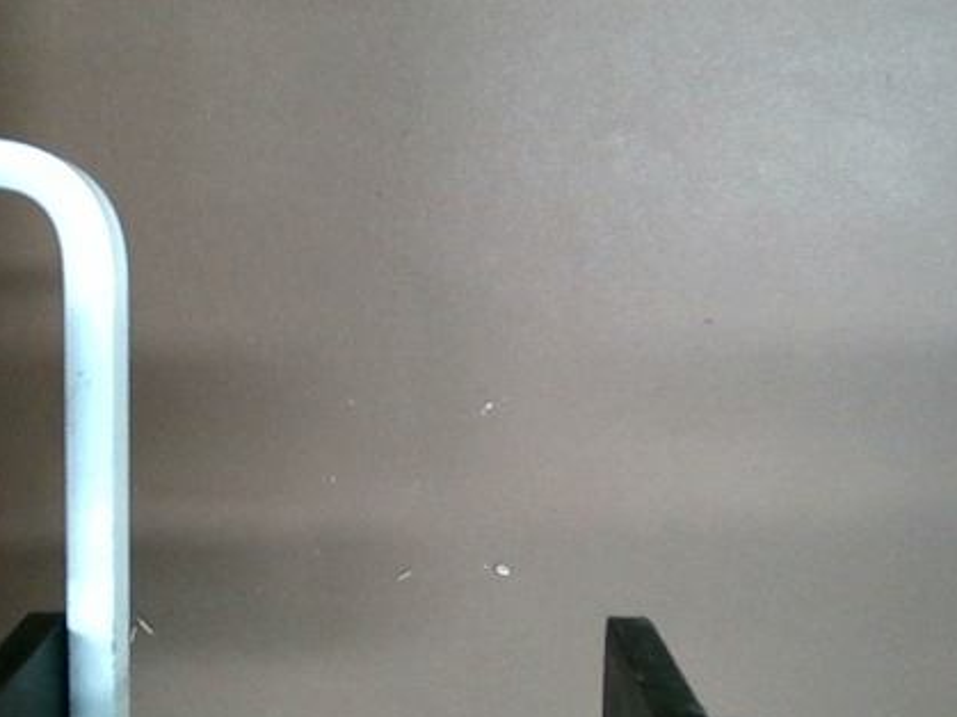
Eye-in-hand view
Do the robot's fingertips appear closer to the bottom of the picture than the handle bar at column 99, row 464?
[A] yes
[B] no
[A]
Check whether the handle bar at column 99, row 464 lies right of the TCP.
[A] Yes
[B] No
[B]
